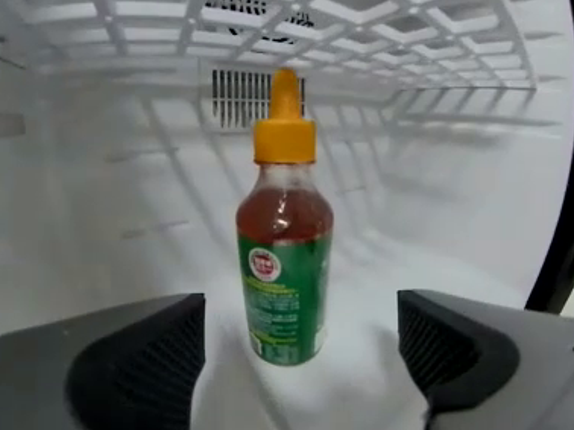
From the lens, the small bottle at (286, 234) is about 0.099 m away.
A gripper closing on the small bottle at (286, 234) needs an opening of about 0.047 m.
